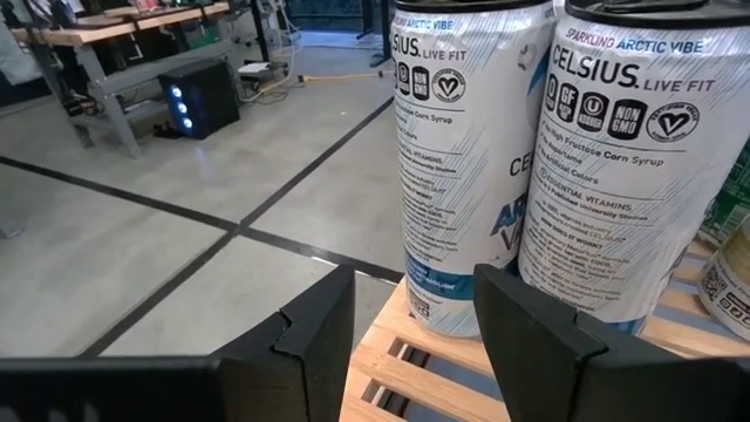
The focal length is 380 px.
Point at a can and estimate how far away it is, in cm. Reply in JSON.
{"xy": [470, 46], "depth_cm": 11.3}
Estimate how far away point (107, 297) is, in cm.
156.7
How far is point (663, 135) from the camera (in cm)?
10.0
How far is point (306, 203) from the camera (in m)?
2.012
